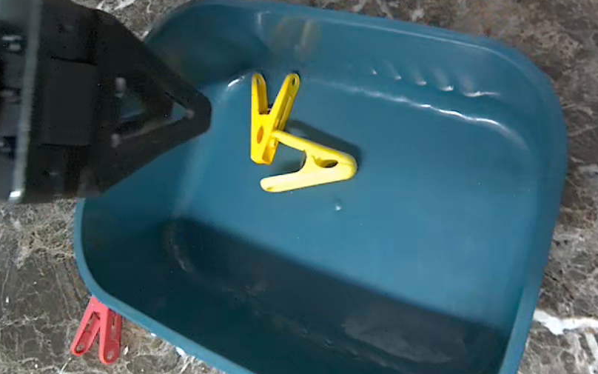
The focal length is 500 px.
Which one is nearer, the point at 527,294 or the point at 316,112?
the point at 527,294

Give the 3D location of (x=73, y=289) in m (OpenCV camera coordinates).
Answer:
(-0.151, 0.064, 0.388)

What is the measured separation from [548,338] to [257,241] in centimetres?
17.3

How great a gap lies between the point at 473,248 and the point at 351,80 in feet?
0.391

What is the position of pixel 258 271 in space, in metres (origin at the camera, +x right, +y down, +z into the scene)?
(-0.020, 0.046, 0.312)

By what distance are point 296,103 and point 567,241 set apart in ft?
0.587

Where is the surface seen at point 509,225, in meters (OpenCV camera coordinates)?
(0.110, 0.019, 0.245)

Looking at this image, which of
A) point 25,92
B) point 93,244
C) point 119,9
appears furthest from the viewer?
point 119,9

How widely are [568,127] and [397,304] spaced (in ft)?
0.414

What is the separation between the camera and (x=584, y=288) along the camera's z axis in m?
0.226

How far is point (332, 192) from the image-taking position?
0.982 ft

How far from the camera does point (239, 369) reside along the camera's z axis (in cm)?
23.4

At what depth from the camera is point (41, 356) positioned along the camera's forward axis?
1.278 ft

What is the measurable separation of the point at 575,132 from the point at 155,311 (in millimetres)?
234

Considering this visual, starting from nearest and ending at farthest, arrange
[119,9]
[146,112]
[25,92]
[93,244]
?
[25,92], [146,112], [93,244], [119,9]

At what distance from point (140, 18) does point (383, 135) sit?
233 mm

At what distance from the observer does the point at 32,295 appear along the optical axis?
1.331 feet

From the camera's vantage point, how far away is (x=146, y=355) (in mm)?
346

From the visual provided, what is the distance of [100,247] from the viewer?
304 mm

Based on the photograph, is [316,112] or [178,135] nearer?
[178,135]

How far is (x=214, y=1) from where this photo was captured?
283mm

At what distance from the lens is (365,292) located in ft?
0.910

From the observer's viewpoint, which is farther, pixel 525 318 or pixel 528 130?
pixel 528 130
